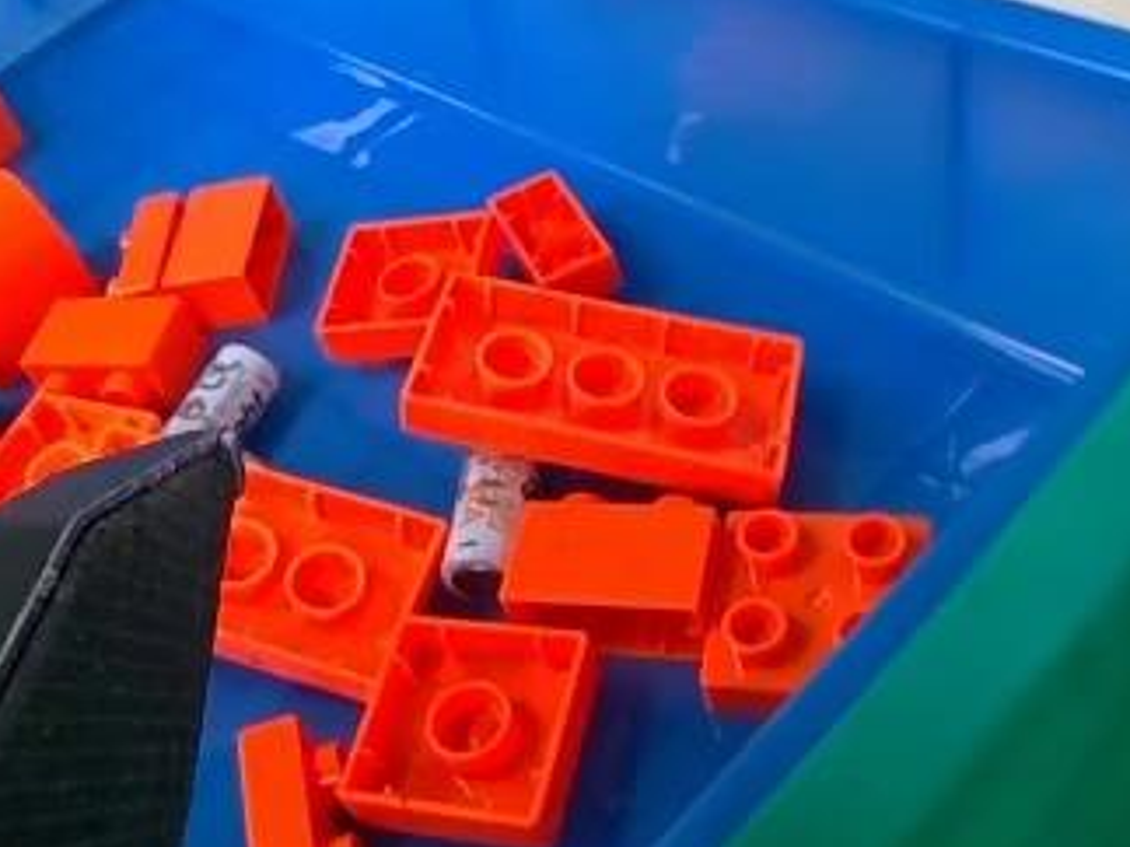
1. To drag a cursor across this photo from the battery at (498,484) to the orange brick at (232,239), which way would you move the mouse, right or left?
Left
2. To approach the orange brick at (232,239) from the side away from the battery at (498,484), do I come in from the left or right, in the camera view?
Left
